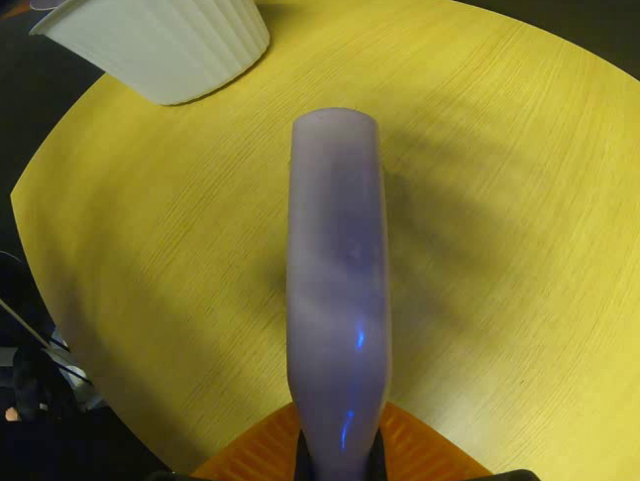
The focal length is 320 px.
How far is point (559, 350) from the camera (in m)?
0.128
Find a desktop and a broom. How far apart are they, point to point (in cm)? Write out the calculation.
Desktop: pixel (569, 313), depth ~ 12.9 cm
Broom: pixel (335, 265), depth ~ 9.6 cm
Gap in the image plane ~ 12.3 cm
Depth gap = 12.9 - 9.6 = 3.3 cm
Total distance = sqrt(gap in the image plane**2 + depth gap**2) = sqrt(12.3**2 + 3.3**2) = 12.7 cm
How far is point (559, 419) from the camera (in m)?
0.123
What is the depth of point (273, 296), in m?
0.163
